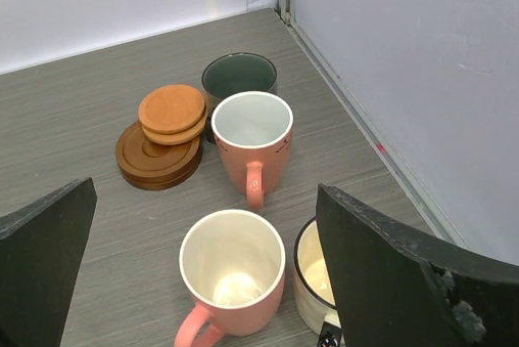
I need to line up with the beige mug at (x=314, y=294). How far sideways, in cm? Answer in JSON. Positive means right.
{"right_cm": 8.2}
Along the approach direction, how far is the pink mug at (x=232, y=255) past the fingertips, in cm? Answer in JSON.
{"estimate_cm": 7.3}
In order to align with the pink mug at (x=232, y=255), should the arm translate left or right? Answer in JSON.
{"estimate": "right"}
Tell me whether the jaws would still fall short of the beige mug at (x=314, y=294) once pushed 1cm along their axis. Answer in JSON.
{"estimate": true}
